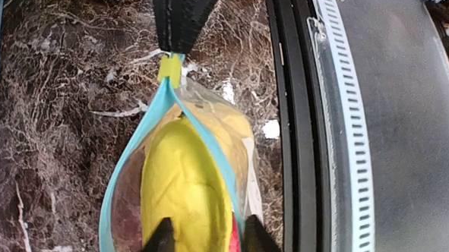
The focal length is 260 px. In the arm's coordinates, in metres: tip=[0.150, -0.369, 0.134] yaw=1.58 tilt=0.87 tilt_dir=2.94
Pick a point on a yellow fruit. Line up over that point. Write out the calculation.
Yellow fruit: at (184, 190)
Going straight down, the gripper lands at: (210, 227)
Gap right in the image ≈ -0.010 m
Gap up in the image ≈ 0.015 m
Image right, in the arm's axes = (cos(yaw), sin(yaw)) = (cos(1.58), sin(1.58)) = (-0.009, 1.000)
Image up, in the arm's axes = (-sin(yaw), cos(yaw)) = (-1.000, -0.009)
Move = gap right × image right + gap up × image up = -0.010 × (-0.009, 1.000) + 0.015 × (-1.000, -0.009) = (-0.015, -0.010) m
Goal = tip + move = (0.150, -0.369) + (-0.015, -0.010) = (0.135, -0.379) m
Distance to move = √((-0.015)² + (-0.010)²) = 0.018 m
Lined up already (within 0.02 m)? 0.018 < 0.02, so yes
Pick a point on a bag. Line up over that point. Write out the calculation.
Bag: at (184, 169)
Going straight down, the gripper lands at: (210, 227)
Gap right in the image ≈ -0.010 m
Gap up in the image ≈ 0.023 m
Image right, in the arm's axes = (cos(yaw), sin(yaw)) = (cos(1.58), sin(1.58)) = (-0.009, 1.000)
Image up, in the arm's axes = (-sin(yaw), cos(yaw)) = (-1.000, -0.009)
Move = gap right × image right + gap up × image up = -0.010 × (-0.009, 1.000) + 0.023 × (-1.000, -0.009) = (-0.023, -0.010) m
Goal = tip + move = (0.150, -0.369) + (-0.023, -0.010) = (0.127, -0.379) m
Distance to move = √((-0.023)² + (-0.010)²) = 0.025 m
Lined up already (within 0.02 m)? 0.025 ≥ 0.02, so no
